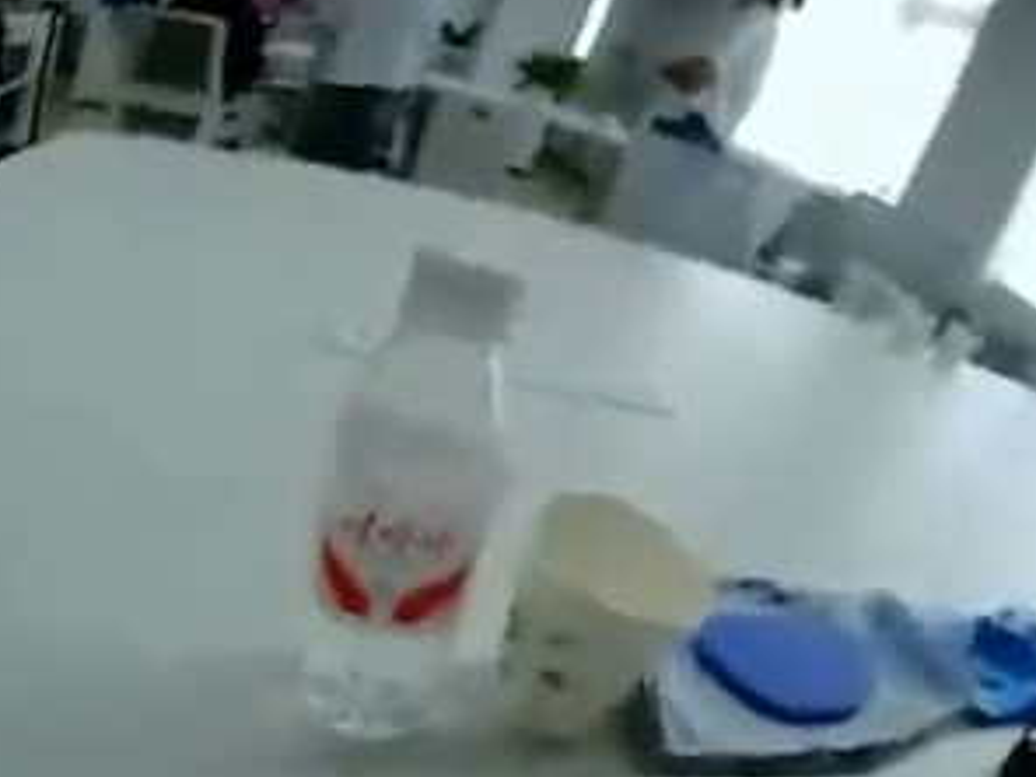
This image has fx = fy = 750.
How long is the cup at (614, 589) in reality?
A) 62mm B) 189mm C) 89mm D) 130mm
C)
What gripper opening do I need for the bottle?
A) 49mm B) 18mm C) 29mm
A)
The bottle at (418, 467) from the blue disc at (792, 666), distance?
A) 244mm B) 394mm
A)
Which is the more distant of the blue disc and the cup at (614, 589)?
A) the blue disc B) the cup
A)
